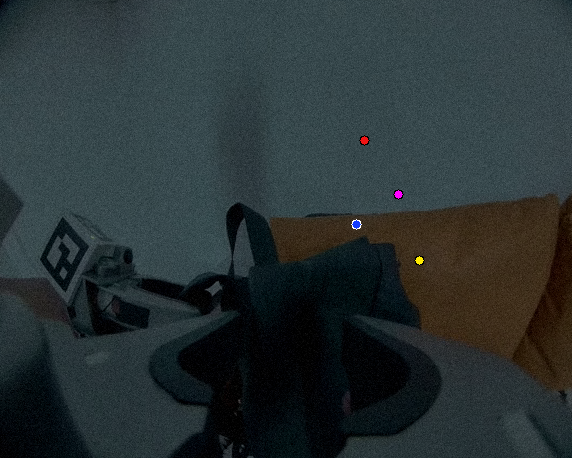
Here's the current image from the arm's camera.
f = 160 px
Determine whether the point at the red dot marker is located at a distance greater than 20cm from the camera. Yes
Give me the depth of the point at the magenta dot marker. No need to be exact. About 30cm
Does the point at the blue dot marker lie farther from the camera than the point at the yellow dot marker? Yes
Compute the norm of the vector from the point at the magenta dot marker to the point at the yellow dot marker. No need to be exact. About 18cm
